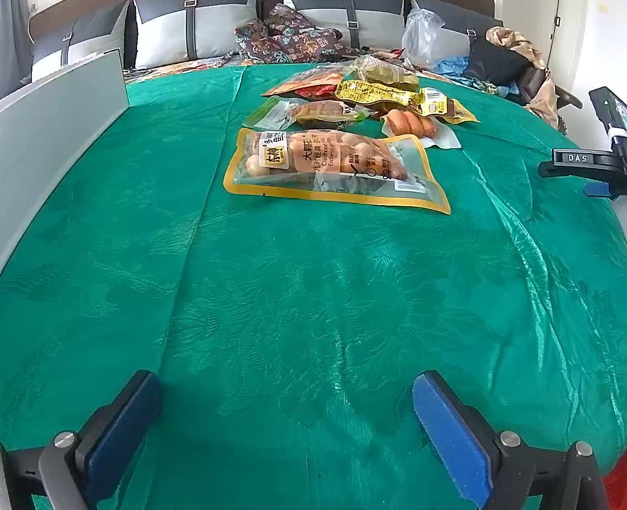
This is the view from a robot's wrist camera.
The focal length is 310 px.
Depth estimate for pixel column 452, row 378, please.
Around 116 millimetres

Depth reading at pixel column 290, row 338?
Around 127 millimetres

i need the depth for pixel column 91, row 86
Around 251 millimetres

How much farther into the scene does pixel column 196, row 107 lie than pixel column 154, row 406?
Around 246 millimetres

What's the distance to pixel column 269, row 109 from the camera position?
Around 305 millimetres

